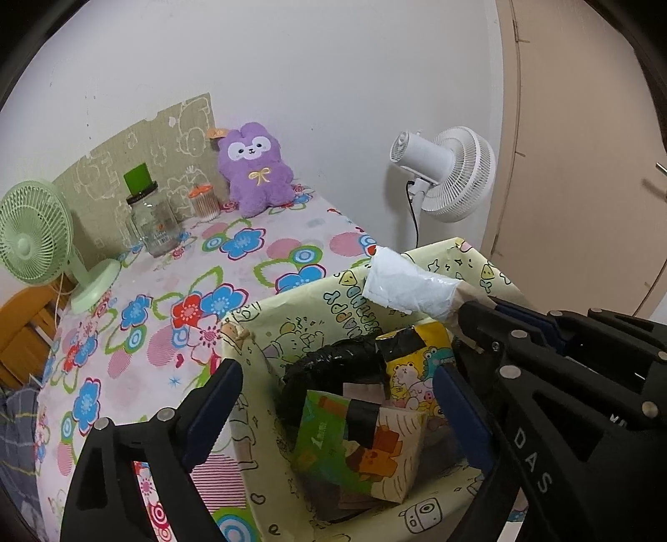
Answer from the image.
Please determine whether the spot at (316,194) is closer to the camera than the spot at (123,299).
(a) Yes
(b) No
(b)
Need to know how much deeper the spot at (510,311) is than the spot at (520,366).
(a) 4 cm
(b) 2 cm
(a)
More than 42 cm between the camera and the spot at (284,350)?
(a) Yes
(b) No
(b)
Has the spot at (242,299) got more than 50 cm of space between it and the camera?
(a) Yes
(b) No
(b)
What's the depth of the spot at (346,140) in this frame?
(a) 20 cm
(b) 35 cm
(c) 61 cm
(c)
